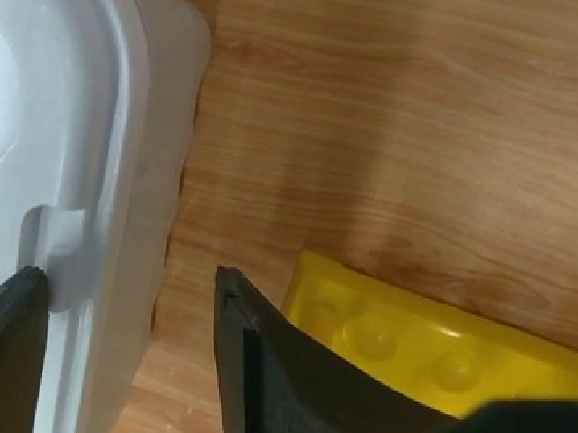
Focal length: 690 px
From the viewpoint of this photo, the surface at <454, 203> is 28 cm away.
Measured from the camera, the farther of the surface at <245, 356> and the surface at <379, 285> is the surface at <379, 285>.
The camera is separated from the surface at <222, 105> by 28 cm.
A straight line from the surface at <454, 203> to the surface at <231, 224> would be 9 cm long.
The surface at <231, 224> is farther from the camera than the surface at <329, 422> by 23 cm.
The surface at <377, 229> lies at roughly 29 cm from the camera.
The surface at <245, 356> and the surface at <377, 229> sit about 20 cm from each other.
